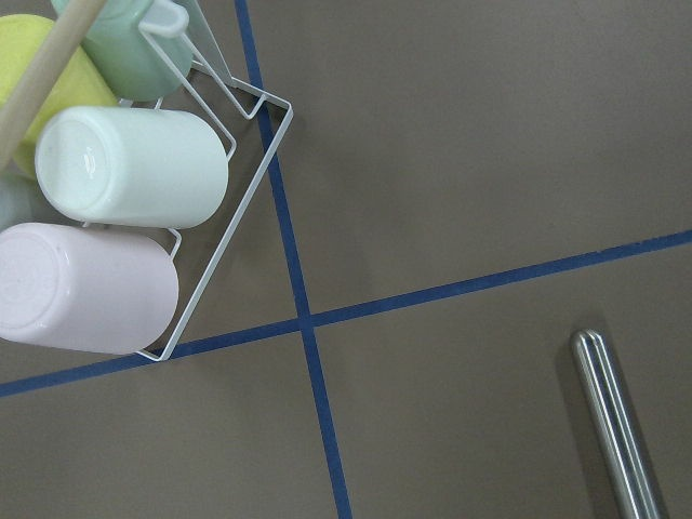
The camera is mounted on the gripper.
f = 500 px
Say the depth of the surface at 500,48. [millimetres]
419 millimetres.

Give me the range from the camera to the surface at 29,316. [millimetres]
232 millimetres.

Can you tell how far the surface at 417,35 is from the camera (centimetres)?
42.3 centimetres.

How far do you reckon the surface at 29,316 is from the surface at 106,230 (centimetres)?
6.3 centimetres.

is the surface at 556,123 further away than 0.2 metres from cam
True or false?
True.

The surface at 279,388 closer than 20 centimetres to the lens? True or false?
False.

